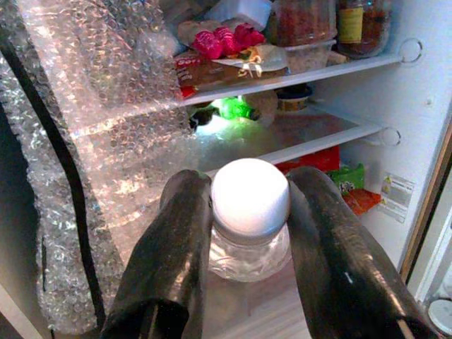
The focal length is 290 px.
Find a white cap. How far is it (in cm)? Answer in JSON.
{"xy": [250, 188], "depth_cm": 8.9}
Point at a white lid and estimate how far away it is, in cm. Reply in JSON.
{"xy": [440, 310], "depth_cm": 65.3}
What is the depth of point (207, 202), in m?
0.083
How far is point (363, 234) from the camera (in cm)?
6.4
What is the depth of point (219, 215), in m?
0.087
